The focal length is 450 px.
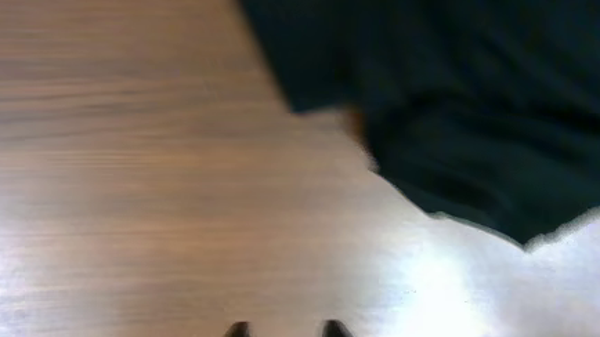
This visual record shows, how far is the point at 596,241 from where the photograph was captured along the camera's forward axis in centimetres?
32.9

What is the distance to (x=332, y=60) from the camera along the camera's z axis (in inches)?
9.50

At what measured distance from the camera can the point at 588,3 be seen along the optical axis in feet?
0.81

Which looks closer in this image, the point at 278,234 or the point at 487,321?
the point at 278,234

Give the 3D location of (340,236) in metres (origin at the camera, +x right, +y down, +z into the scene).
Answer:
(0.027, 0.045, 0.296)

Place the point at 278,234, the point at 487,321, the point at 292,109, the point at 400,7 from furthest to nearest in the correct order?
the point at 487,321, the point at 278,234, the point at 292,109, the point at 400,7

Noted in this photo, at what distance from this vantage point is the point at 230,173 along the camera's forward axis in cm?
26.6

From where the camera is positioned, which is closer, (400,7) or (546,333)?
(400,7)

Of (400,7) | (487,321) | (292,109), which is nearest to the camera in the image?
(400,7)

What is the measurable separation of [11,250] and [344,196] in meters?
0.21

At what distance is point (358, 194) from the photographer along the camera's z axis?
284 millimetres

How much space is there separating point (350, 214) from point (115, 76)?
16.1cm

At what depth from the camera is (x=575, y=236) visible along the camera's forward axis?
12.79 inches

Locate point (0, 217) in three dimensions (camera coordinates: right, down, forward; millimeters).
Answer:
(-175, 29, 256)

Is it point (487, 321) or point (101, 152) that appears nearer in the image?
point (101, 152)

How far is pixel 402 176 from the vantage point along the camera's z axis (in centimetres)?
25.5

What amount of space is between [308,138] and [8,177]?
171mm

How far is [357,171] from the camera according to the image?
0.28m

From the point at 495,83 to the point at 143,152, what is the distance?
200mm

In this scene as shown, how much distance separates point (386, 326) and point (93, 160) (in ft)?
0.77

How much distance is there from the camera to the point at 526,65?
0.813ft

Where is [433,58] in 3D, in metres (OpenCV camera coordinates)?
(0.070, -0.058, 0.241)

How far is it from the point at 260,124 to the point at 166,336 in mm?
167
